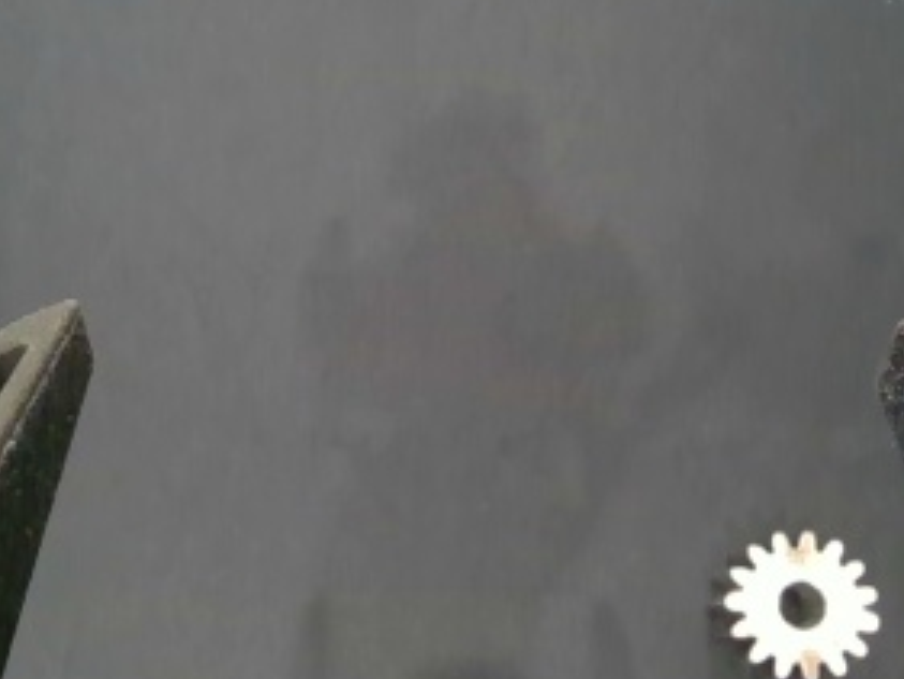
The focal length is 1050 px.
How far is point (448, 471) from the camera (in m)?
0.408
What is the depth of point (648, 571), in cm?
39.2
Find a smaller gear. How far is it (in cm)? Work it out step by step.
Pixel: (796, 603)
Endpoints: (751, 548), (847, 661)
Apparent size = √((847 - 751)² + (661 - 548)²) = 148 px
Actual size ≈ 5.2 cm
Depth = focal length × actual size / apparent size = 1050 × 5.2 / 148 = 36.9 cm
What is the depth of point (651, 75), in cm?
44.5
